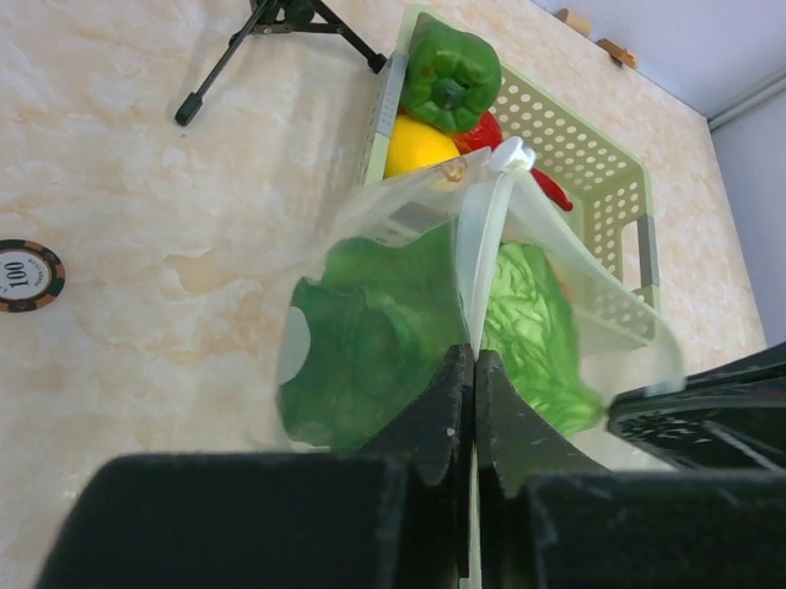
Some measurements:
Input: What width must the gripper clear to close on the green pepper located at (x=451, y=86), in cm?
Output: 6.7 centimetres
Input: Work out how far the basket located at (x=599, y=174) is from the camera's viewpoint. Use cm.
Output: 57.0 centimetres
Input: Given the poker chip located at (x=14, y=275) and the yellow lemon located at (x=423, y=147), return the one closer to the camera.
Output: the poker chip
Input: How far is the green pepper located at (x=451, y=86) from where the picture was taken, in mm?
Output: 380 millimetres
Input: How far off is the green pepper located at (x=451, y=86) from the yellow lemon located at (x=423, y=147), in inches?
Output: 1.9 inches
